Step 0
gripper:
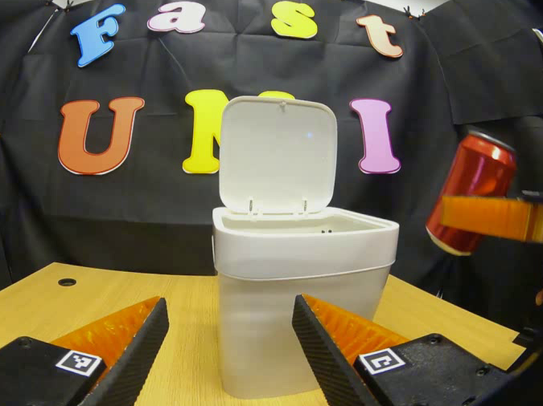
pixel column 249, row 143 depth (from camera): 353 millimeters.
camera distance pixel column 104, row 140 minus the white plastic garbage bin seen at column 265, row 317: 405 millimeters.
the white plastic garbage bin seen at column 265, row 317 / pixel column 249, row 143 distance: 258 millimeters.
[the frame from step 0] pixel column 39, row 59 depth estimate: 490 millimeters.
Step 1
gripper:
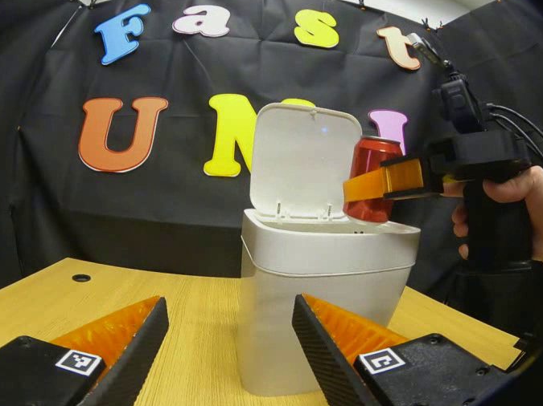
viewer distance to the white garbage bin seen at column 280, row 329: 229 millimeters.
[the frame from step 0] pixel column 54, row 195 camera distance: 585 millimeters.
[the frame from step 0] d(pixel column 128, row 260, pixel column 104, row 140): 427 millimeters.
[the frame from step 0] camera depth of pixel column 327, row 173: 391 millimeters.
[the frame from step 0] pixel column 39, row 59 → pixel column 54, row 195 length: 609 millimeters.
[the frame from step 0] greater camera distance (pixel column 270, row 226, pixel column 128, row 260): Pixel column 128, row 260.
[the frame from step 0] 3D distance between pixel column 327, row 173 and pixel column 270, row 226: 128 millimeters.
